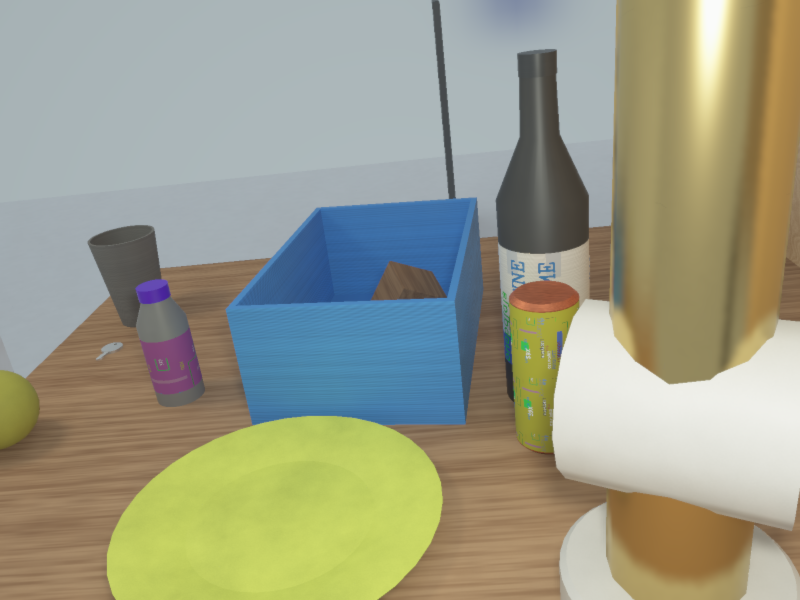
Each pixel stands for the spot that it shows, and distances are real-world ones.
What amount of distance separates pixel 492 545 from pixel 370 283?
473 millimetres

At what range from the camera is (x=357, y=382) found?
2.049 ft

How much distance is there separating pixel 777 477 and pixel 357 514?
0.306 metres

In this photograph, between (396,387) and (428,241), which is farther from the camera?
(428,241)

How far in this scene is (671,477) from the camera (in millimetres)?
333

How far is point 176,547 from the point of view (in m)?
0.513

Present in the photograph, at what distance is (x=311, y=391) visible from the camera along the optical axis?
63.6 cm

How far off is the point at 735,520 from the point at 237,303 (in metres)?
0.426

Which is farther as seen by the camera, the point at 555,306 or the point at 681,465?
the point at 555,306

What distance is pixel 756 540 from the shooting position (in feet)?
1.376

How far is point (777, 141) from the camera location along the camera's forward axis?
0.286 meters

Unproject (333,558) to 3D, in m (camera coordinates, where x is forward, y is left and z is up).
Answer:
(0.488, 0.046, -0.178)

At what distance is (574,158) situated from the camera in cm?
461.7

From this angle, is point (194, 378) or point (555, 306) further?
point (194, 378)

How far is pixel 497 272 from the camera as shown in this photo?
3.081ft

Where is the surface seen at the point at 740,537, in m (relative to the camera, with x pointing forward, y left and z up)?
(0.361, -0.174, -0.121)

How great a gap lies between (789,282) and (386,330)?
0.509 metres
